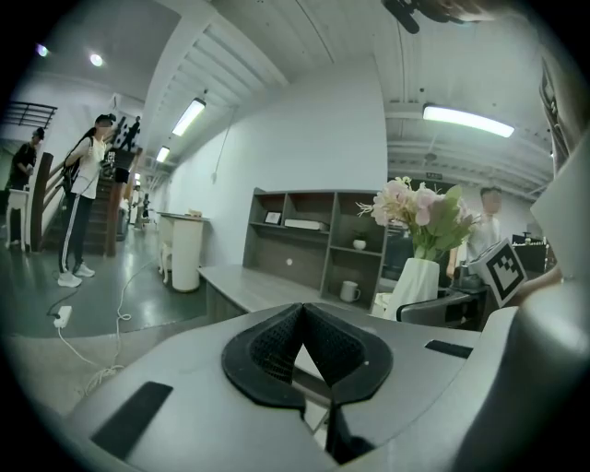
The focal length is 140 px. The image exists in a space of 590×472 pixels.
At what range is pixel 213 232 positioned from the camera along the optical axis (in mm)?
1541

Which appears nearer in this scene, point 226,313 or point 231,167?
point 226,313

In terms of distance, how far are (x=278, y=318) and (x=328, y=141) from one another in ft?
3.534

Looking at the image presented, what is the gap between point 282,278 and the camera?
2.963 feet

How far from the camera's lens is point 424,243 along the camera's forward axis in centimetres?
15.3

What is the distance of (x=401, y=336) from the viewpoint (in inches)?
1.93

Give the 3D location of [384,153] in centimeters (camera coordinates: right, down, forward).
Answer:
(51.2, -48.5, 66.9)

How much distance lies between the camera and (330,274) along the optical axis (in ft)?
2.453

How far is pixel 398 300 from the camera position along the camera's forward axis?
154 millimetres

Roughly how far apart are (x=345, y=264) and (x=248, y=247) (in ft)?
2.253

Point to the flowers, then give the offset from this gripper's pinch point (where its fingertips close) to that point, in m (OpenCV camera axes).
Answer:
[417, 207], offset (0.143, -0.089, 0.033)

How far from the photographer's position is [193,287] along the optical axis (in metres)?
1.168

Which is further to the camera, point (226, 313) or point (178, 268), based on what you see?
point (178, 268)

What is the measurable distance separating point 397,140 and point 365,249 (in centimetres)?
99.5

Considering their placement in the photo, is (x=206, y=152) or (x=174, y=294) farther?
(x=206, y=152)

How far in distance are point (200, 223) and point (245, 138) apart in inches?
42.85

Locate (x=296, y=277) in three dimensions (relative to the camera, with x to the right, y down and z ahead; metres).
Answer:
(-0.008, 0.274, 0.903)

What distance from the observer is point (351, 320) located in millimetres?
77
